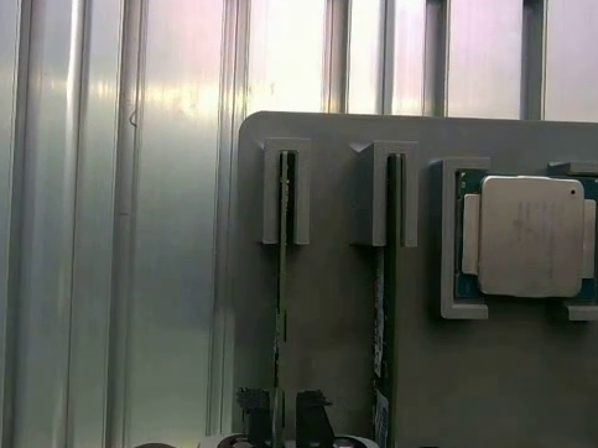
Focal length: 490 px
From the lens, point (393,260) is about 0.163 meters away.
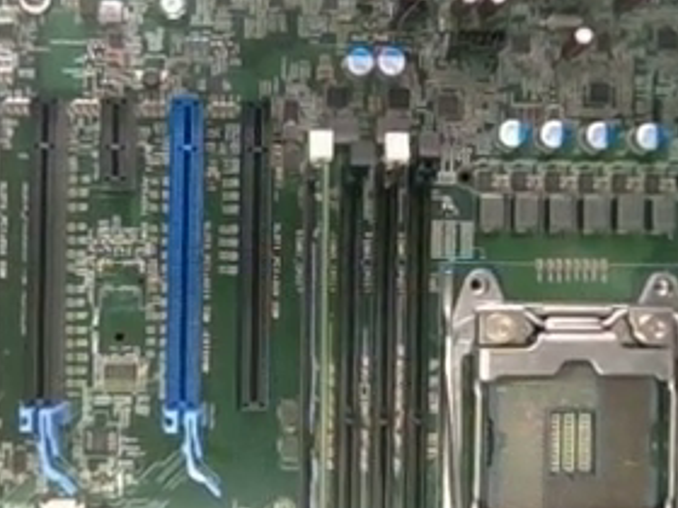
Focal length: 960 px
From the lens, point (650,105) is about 0.297 meters away.
